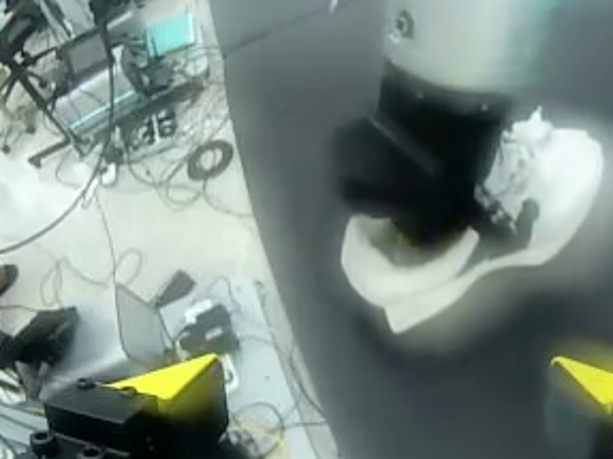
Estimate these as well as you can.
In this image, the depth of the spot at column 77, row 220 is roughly 71.8 in.
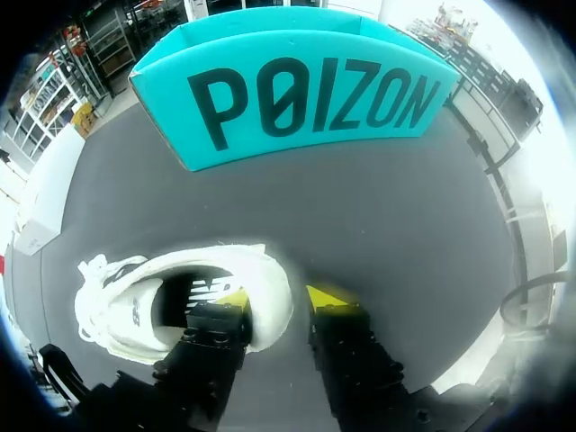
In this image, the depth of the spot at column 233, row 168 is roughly 9.1 in.
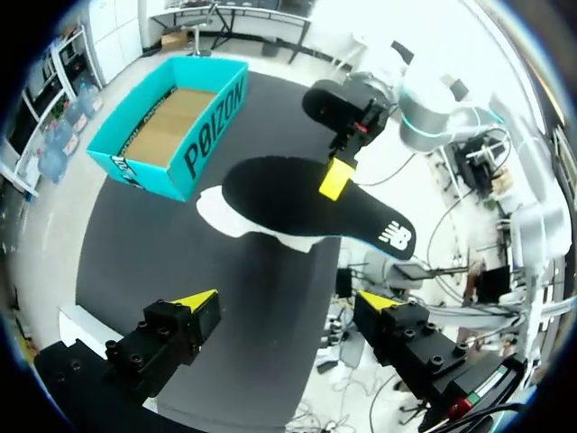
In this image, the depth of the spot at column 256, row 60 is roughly 69.5 in.
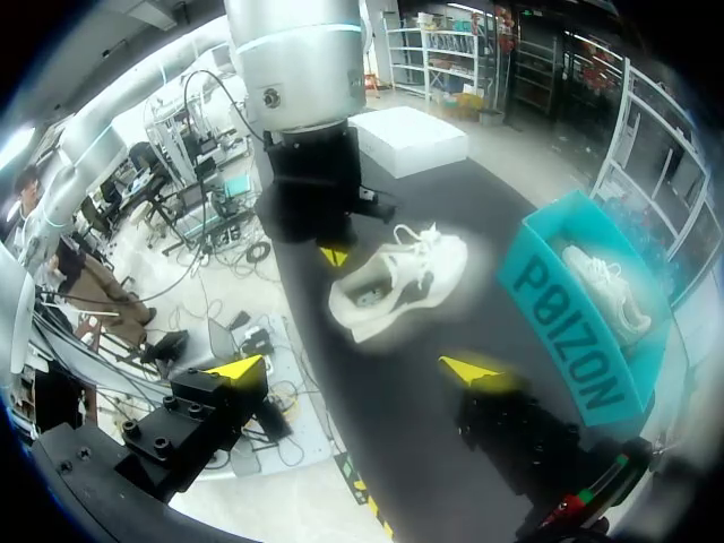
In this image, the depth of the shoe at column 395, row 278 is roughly 13.7 in.
